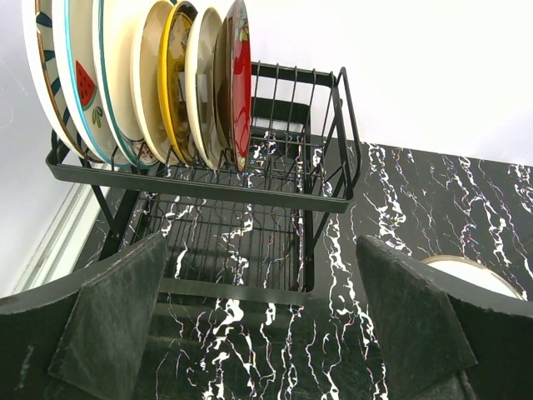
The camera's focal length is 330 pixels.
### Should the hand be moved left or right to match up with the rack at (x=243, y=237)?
left

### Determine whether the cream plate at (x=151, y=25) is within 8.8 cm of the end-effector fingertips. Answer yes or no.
no

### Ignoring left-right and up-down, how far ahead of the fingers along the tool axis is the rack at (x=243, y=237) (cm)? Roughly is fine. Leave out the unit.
22

